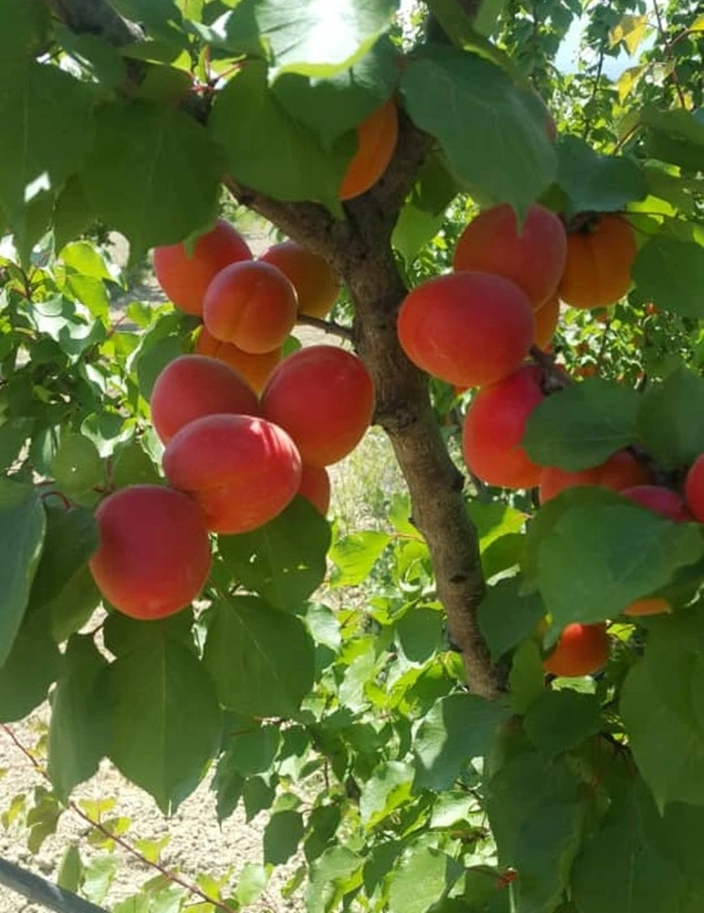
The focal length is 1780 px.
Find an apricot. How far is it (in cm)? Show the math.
Pixel: (234, 469)
Opposite edges: (166, 447), (298, 489)
Size in pixels = √((298 − 166)² + (489 − 447)²) = 139 px
Physical size ≈ 5.3 cm
Distance from the camera = focal length × physical size / size in pixels = 1780 × 5.3 / 139 = 67.9 cm
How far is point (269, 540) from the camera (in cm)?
74.6
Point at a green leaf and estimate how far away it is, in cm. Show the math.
Pixel: (162, 718)
Opposite edges: (156, 634), (169, 810)
Size in pixels = √((169 − 156)² + (810 − 634)²) = 176 px
Physical size ≈ 7.0 cm
Distance from the camera = focal length × physical size / size in pixels = 1780 × 7.0 / 176 = 70.8 cm
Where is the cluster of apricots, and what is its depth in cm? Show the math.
Pixel: (232, 420)
Opposite edges: (150, 617), (300, 247)
Size in pixels = √((300 − 150)² + (617 − 247)²) = 399 px
Physical size ≈ 16.4 cm
Distance from the camera = focal length × physical size / size in pixels = 1780 × 16.4 / 399 = 73.2 cm
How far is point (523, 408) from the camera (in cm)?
72.8
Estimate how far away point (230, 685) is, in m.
0.753
